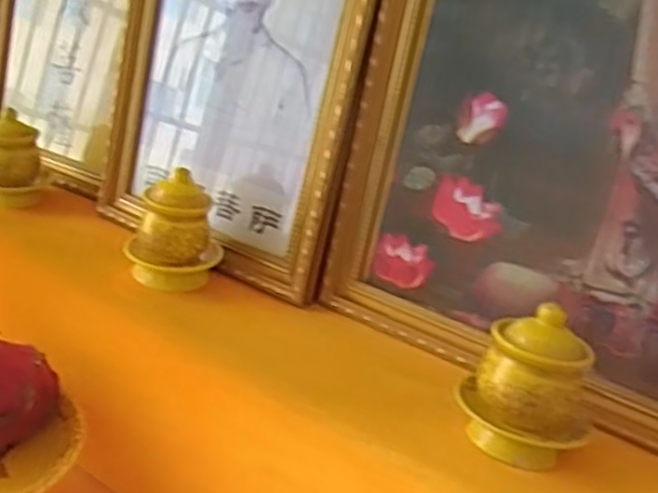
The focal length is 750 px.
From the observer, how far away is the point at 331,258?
629mm

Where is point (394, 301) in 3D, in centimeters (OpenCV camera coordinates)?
(5.0, 4.4, 61.6)

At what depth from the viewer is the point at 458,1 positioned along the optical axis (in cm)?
55.0

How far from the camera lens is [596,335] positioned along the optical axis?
21.31 inches

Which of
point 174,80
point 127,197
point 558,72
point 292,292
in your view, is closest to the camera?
point 558,72

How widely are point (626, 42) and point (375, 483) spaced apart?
0.32 meters

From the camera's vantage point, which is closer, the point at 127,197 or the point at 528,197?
the point at 528,197

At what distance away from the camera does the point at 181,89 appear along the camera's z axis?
906mm

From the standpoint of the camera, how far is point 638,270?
52.1 centimetres

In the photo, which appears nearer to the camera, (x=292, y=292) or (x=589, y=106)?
(x=589, y=106)

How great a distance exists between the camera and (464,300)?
0.58m

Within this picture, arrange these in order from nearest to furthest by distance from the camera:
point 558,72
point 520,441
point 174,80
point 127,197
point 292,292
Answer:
1. point 520,441
2. point 558,72
3. point 292,292
4. point 127,197
5. point 174,80

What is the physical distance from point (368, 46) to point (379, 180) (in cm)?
10.4

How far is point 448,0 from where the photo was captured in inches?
21.82

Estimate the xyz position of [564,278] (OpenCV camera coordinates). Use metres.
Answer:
(0.159, 0.022, 0.545)

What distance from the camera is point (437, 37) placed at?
562mm

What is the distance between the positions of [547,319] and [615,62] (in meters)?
0.17

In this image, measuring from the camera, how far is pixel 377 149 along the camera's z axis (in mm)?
598

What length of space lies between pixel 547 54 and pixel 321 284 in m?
0.24

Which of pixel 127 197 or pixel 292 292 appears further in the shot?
pixel 127 197

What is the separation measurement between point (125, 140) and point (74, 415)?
0.893 ft

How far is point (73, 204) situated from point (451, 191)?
0.42 metres

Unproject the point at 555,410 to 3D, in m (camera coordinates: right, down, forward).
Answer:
(0.132, 0.098, 0.471)
